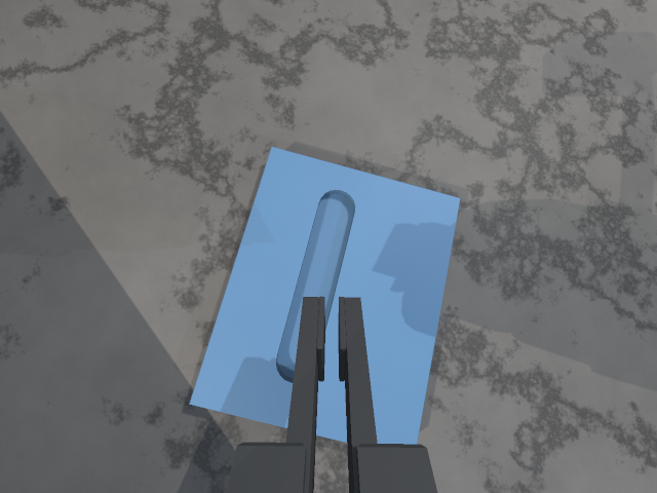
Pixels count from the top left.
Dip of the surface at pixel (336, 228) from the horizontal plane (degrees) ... 0
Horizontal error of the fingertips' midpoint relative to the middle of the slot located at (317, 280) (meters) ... 0.016
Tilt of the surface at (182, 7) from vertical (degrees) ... 90
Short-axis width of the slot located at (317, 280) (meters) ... 0.025
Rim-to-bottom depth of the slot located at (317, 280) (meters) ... 0.007
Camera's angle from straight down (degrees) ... 10
